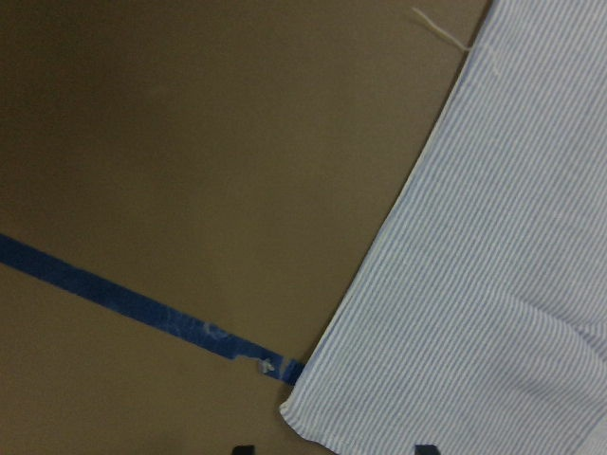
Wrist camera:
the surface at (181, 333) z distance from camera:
17.2 cm
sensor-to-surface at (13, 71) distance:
15.1 cm
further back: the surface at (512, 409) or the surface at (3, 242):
the surface at (512, 409)
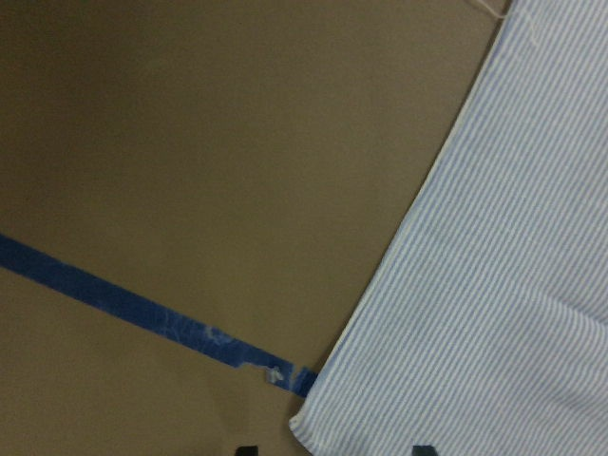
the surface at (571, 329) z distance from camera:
17.2 cm
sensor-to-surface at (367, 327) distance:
16.3 cm
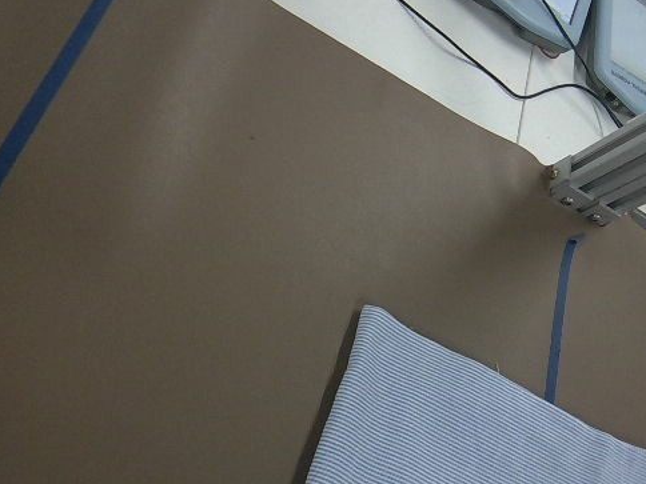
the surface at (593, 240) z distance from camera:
53.8 cm
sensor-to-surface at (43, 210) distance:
34.6 cm
